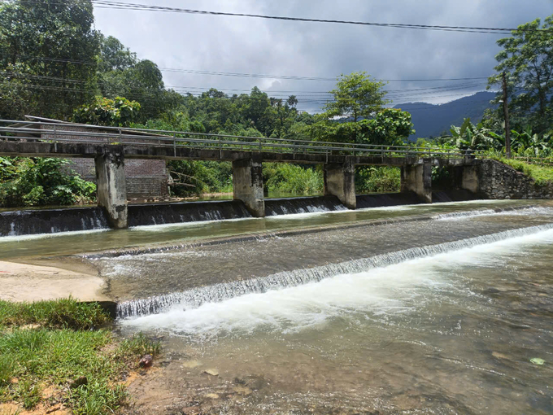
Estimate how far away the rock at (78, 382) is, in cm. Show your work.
Endpoints: (69, 386), (87, 380)
Physical size: about 14.8 cm
Size in pixels = sqrt((87 - 69)^2 + (386 - 380)^2) = 19 px
Focal length: about 360 px
Distance from the camera = focal length * physical size / size in pixels = 360 * 14.8 / 19 = 280.4 cm
